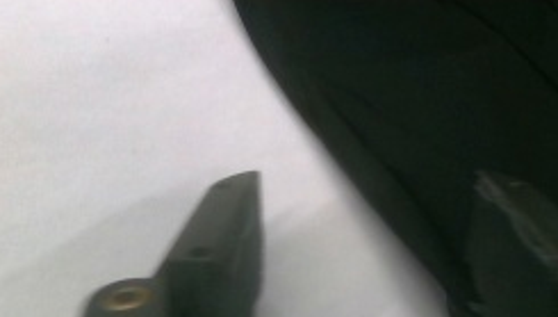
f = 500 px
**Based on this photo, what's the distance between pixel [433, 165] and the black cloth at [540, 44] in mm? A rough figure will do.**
79

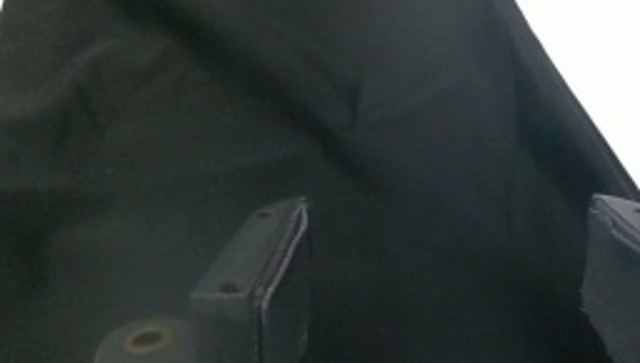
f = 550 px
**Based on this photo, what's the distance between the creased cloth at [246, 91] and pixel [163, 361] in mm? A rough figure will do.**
140

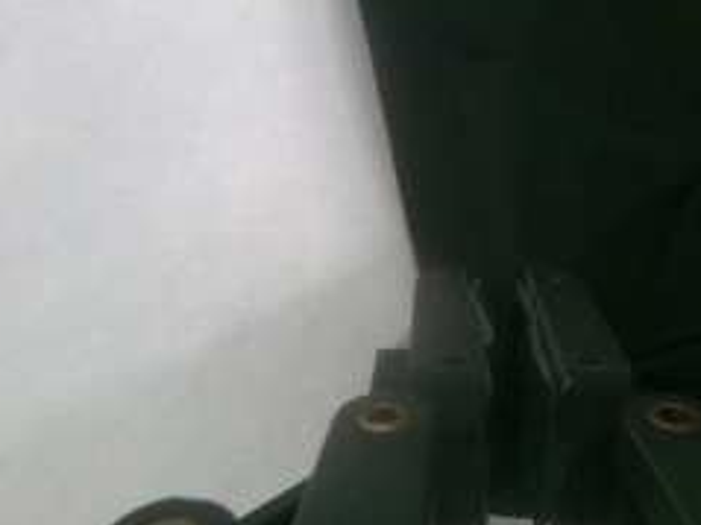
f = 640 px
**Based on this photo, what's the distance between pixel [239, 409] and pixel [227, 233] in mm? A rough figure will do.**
30

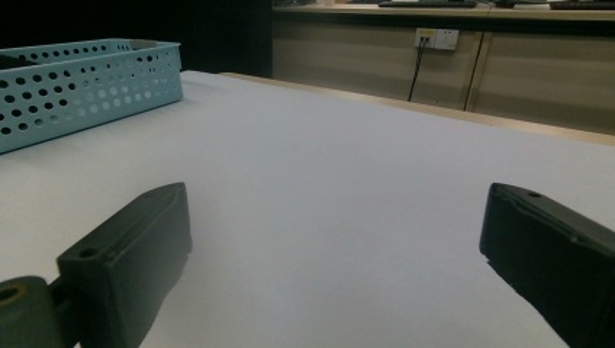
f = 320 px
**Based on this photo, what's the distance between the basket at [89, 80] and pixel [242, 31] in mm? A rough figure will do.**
956

